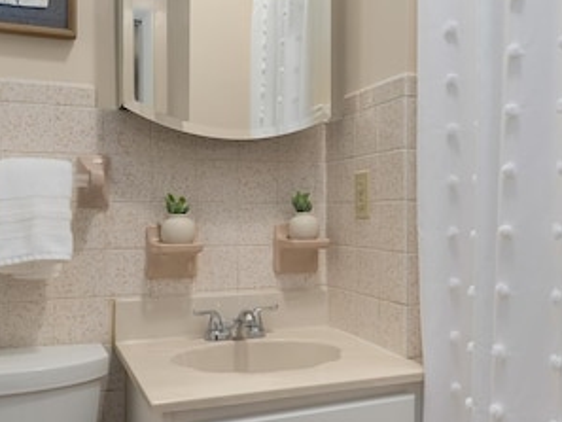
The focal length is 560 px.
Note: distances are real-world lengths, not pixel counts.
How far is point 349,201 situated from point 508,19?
67 centimetres

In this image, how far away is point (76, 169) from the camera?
1388 millimetres

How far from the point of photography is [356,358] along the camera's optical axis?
1297 millimetres

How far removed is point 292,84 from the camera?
1.55 metres

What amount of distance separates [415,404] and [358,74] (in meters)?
0.84

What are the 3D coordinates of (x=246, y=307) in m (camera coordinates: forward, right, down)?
(1.56, -0.09, 0.27)

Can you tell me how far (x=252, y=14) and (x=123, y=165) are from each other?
1.75ft

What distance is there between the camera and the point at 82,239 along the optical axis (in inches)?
56.7

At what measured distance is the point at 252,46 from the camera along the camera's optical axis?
1.52 metres

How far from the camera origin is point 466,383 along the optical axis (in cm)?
111

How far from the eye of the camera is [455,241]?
1139mm

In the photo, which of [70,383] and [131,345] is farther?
[131,345]

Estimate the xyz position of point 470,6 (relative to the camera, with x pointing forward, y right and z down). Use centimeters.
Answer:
(112, 38, -41)

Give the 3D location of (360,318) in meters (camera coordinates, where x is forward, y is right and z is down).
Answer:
(1.48, 0.21, 0.28)

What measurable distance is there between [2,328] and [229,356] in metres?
0.56

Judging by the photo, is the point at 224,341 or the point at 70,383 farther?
the point at 224,341

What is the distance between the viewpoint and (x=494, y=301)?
3.31 ft

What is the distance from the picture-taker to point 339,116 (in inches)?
62.5

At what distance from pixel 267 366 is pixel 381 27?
36.3 inches

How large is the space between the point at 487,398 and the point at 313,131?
90 cm
